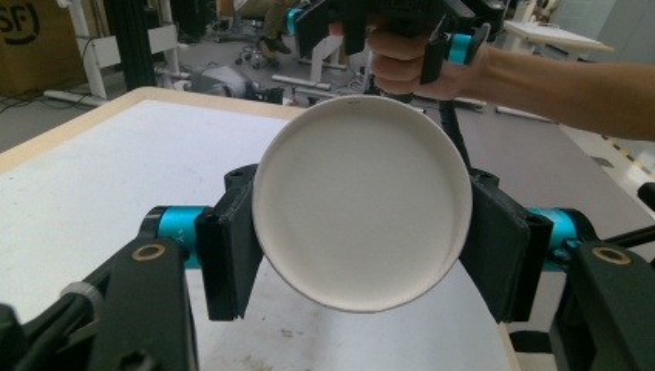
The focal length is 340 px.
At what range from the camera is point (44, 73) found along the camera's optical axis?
198.1cm

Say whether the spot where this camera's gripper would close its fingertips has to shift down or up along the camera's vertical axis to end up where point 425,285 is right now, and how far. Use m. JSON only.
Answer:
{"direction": "down", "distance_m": 0.018}

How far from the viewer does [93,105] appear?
1929mm

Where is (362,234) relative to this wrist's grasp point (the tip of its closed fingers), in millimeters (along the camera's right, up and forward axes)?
(0, -5, -25)

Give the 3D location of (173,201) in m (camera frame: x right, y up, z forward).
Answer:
(-0.162, -0.017, 0.352)

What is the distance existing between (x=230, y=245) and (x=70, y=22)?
2691 millimetres

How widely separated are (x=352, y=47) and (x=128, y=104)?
50.6 cm

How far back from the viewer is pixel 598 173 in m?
1.92

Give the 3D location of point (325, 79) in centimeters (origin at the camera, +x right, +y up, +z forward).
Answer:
(-2.2, 88.8, 282.0)

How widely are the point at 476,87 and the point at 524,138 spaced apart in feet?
7.56

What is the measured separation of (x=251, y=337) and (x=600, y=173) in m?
2.35

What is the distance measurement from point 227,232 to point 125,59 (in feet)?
4.68

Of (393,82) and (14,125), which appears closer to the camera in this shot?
(393,82)

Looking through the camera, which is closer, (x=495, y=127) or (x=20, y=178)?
(x=20, y=178)

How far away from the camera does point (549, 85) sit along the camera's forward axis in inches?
12.21

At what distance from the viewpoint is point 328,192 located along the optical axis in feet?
0.29

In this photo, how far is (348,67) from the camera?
3.33 metres

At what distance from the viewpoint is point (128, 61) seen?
121.8cm

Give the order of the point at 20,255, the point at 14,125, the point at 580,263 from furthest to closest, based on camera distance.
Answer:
the point at 14,125 → the point at 20,255 → the point at 580,263

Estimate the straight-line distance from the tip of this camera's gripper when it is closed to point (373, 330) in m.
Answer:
0.17

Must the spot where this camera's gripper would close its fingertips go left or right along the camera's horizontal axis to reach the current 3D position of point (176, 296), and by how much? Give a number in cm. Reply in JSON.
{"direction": "left", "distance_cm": 3.5}

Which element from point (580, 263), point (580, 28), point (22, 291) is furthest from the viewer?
point (580, 28)

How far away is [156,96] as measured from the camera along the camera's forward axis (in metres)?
0.63

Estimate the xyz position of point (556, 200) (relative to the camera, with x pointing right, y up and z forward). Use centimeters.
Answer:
(112.7, -7.4, 163.7)

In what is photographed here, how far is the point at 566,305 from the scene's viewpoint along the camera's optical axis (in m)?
0.07

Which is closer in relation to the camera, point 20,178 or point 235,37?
point 20,178
